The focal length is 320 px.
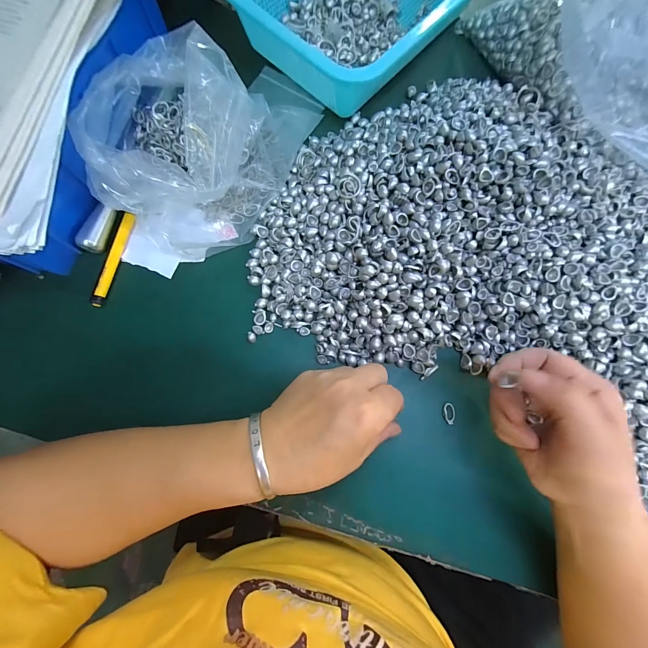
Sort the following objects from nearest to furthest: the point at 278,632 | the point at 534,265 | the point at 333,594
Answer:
the point at 278,632, the point at 333,594, the point at 534,265

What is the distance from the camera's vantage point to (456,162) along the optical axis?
10.77 inches

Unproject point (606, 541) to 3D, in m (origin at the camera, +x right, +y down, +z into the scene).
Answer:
(0.172, 0.133, 0.195)

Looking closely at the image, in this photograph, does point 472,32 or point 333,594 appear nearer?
point 333,594

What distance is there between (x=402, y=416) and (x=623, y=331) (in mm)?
193

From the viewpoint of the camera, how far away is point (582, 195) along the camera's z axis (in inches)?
10.83

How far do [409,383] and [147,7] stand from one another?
409 mm

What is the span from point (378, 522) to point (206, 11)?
553 millimetres

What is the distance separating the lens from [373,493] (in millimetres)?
264

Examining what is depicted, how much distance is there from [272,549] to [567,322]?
12.46 inches

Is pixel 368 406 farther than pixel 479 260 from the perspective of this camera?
No

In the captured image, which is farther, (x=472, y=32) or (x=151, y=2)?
(x=472, y=32)

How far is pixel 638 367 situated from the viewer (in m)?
0.265

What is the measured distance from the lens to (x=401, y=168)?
0.282 metres

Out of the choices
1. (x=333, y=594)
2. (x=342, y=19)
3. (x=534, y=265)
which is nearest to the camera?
(x=333, y=594)

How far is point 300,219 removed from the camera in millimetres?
294

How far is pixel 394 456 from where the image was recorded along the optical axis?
10.66 inches

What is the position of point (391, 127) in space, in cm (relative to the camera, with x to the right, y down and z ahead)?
(6.7, -19.5, 31.7)

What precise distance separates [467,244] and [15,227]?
12.63 inches

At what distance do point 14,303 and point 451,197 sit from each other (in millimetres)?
398

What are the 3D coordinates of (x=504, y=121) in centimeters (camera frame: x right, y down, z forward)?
(16.4, -18.4, 29.1)

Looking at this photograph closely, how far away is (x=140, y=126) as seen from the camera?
0.289 m

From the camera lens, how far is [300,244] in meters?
0.291
